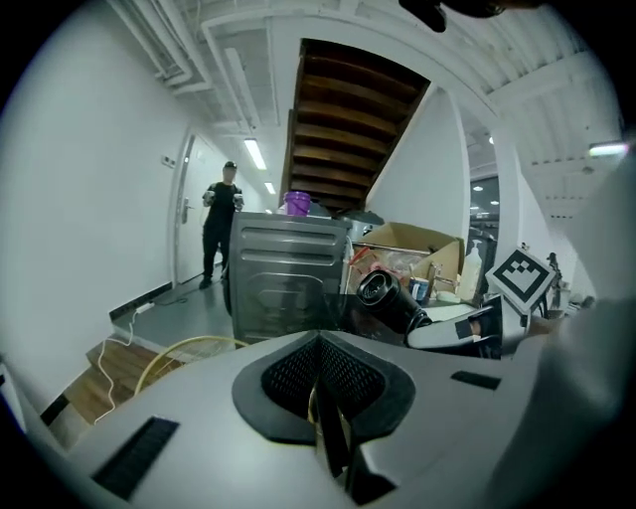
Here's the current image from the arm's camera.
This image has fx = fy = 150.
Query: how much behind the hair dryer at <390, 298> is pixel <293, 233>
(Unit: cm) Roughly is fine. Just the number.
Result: 43
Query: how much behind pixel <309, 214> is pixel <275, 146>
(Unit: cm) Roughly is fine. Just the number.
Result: 105
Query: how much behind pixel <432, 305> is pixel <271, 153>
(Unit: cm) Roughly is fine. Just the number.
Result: 217
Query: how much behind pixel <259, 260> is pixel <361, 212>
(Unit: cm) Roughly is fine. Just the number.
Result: 106
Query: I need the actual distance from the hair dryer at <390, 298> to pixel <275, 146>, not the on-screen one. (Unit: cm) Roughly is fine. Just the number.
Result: 318
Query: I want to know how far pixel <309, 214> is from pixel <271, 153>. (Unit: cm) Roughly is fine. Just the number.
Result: 235
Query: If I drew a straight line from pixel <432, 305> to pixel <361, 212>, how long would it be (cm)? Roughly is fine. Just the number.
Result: 138
